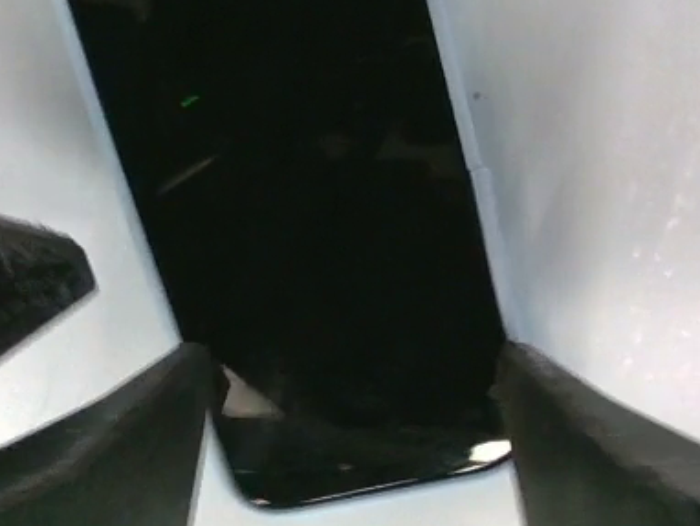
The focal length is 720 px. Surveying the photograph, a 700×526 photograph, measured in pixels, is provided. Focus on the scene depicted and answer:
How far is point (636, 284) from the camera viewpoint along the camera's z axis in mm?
154

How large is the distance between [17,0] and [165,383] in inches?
4.07

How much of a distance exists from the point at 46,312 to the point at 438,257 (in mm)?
81

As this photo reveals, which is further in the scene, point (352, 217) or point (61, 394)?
point (61, 394)

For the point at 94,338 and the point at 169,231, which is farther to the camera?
the point at 94,338

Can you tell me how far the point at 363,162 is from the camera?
150 mm

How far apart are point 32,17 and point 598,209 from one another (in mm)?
134

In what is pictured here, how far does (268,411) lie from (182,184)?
5.5cm

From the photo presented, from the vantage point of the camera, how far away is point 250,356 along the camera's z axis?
0.164 metres

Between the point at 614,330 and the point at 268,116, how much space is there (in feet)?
0.291

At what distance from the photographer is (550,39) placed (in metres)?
0.146

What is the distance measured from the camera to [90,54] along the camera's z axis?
0.154 m

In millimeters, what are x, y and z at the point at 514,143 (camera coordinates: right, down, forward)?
(35, -25, 152)

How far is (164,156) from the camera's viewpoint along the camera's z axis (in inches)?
6.17

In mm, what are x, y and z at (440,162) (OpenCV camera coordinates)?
(19, -21, 147)

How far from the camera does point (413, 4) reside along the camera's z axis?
0.142 m

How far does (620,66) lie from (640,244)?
0.037 m

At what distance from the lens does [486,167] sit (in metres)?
0.154

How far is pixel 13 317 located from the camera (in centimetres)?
13.8

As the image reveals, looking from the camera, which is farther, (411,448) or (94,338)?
(94,338)

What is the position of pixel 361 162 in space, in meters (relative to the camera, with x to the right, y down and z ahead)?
(0.003, -0.021, 0.150)
